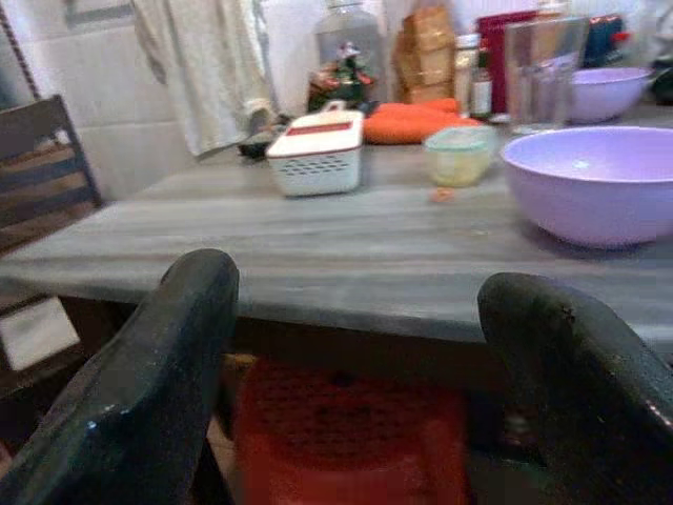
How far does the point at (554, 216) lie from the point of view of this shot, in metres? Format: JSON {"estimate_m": 0.287}
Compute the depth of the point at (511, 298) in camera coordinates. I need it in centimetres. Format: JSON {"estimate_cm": 9.1}
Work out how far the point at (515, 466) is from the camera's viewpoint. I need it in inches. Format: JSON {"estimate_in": 35.4}
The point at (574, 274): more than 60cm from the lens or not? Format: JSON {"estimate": false}
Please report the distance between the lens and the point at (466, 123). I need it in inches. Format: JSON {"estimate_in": 23.5}
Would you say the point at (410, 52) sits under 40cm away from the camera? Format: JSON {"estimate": false}
